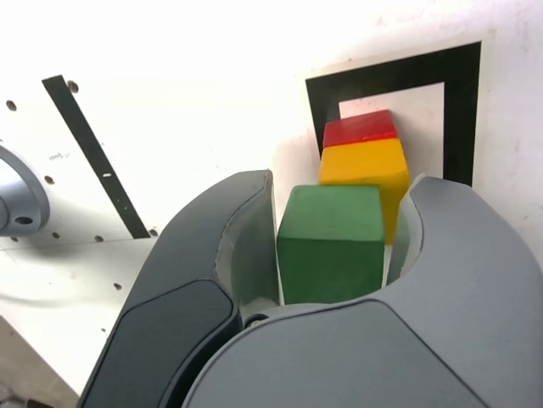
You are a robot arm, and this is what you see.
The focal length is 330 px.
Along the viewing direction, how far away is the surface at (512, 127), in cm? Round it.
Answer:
Looks like 20 cm.
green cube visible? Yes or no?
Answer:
Yes.
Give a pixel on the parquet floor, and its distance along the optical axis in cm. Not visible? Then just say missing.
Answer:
missing
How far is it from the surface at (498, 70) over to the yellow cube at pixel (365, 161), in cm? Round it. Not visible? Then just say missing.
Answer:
Straight line: 10 cm.
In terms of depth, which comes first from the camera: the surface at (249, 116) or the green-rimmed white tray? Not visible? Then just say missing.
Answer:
missing
